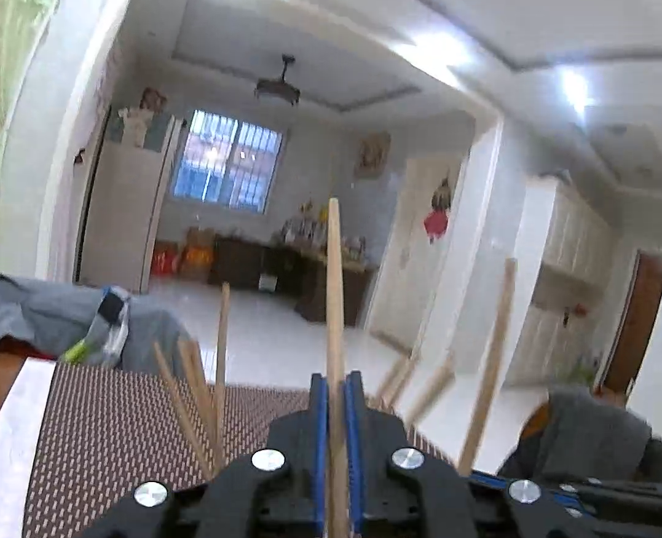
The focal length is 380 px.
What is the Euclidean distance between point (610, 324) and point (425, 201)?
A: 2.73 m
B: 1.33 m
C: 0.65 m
A

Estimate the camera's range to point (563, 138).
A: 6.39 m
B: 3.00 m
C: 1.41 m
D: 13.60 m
B

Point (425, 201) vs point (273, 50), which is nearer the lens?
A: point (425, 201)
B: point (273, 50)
B

